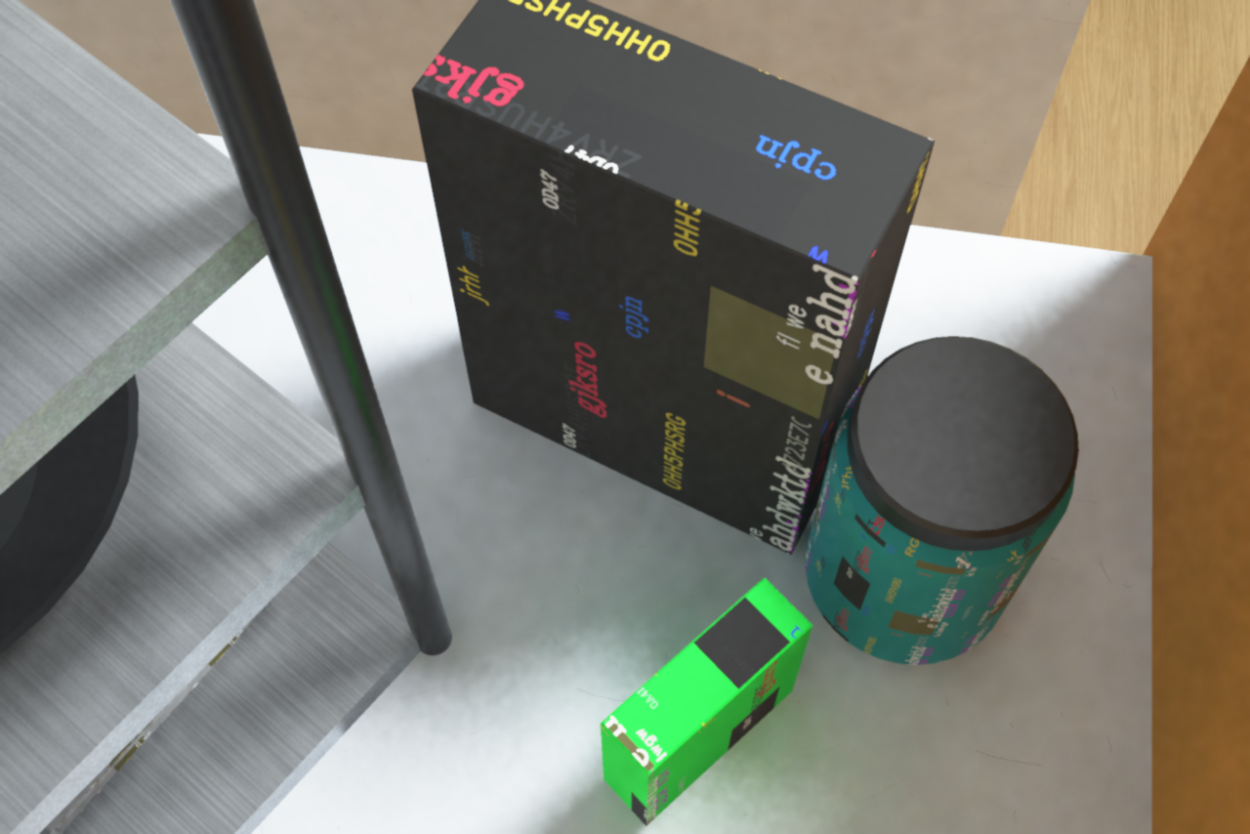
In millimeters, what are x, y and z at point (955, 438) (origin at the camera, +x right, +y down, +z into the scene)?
(112, 7, 519)

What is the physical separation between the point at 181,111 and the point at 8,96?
1020 millimetres

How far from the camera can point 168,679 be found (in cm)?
45.2

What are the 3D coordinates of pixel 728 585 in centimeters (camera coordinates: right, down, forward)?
(4.3, 7.0, 63.4)

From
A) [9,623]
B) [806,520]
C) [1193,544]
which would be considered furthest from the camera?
[806,520]

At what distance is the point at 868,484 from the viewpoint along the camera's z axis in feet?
1.689

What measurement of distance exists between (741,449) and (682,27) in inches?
25.12

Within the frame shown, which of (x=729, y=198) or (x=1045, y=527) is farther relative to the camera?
(x=1045, y=527)

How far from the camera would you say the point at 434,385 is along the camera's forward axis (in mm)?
677

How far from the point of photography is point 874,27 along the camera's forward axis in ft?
3.640

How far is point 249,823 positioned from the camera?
0.580m

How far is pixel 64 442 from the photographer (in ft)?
1.560

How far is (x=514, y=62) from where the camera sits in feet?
1.598

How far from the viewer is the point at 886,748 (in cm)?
60.2

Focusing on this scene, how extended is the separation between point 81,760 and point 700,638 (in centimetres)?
21.0

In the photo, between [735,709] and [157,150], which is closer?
[157,150]

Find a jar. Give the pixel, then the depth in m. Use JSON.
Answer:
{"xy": [938, 497], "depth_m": 0.509}

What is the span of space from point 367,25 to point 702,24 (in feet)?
0.873
